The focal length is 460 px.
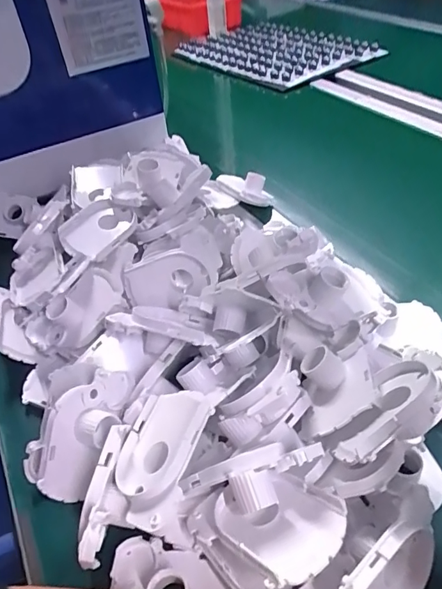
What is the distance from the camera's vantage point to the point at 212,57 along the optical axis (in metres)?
1.109

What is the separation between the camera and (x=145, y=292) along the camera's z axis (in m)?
0.470

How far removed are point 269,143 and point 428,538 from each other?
106.2 cm

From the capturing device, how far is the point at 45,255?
540 millimetres

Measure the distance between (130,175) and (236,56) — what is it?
2.347ft

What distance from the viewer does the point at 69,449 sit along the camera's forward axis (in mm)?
346

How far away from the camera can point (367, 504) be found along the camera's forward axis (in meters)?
0.335

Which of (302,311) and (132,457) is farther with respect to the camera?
(302,311)

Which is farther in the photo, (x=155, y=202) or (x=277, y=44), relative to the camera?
(x=277, y=44)

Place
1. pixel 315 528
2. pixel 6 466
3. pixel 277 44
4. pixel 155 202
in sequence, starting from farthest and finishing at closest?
1. pixel 277 44
2. pixel 155 202
3. pixel 6 466
4. pixel 315 528

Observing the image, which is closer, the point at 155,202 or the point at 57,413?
the point at 57,413

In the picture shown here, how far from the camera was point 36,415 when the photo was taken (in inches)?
17.32

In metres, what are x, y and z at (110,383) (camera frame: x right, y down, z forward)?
(-0.091, 0.074, 0.378)

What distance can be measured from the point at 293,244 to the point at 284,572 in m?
0.234

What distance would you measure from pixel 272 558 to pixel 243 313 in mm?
200

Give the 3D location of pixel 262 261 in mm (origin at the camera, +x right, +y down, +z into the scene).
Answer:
(36, -28, 396)

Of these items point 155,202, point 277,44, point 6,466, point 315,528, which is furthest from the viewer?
point 277,44

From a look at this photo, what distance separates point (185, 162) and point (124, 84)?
189 mm

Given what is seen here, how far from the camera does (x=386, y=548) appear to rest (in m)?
0.272

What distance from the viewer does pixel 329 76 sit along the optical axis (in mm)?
991

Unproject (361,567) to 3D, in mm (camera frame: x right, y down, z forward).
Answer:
(82, 160, 265)

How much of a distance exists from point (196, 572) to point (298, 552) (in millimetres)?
98

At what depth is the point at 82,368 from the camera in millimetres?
409
